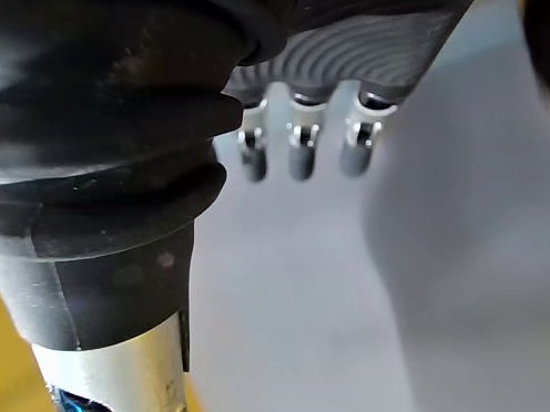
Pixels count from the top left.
camera range to pixel (50, 53): 4.4 centimetres.
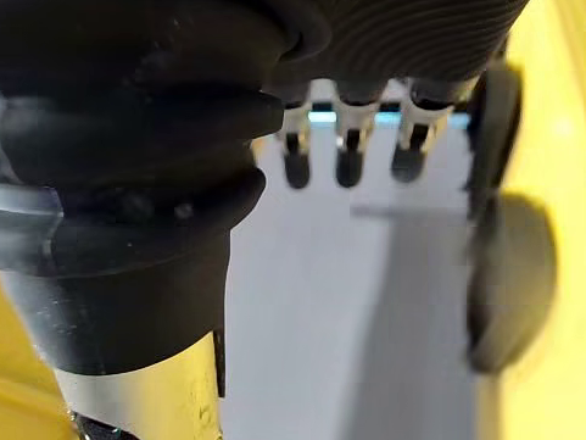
camera range to pixel (486, 55): 9.0 centimetres.
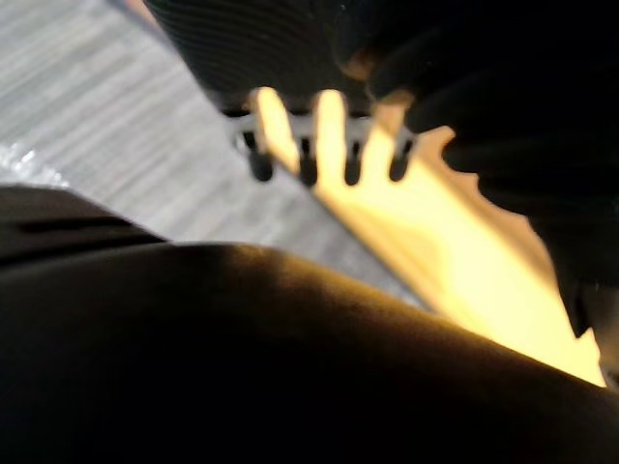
camera range to pixel (392, 366): 6.7 centimetres.
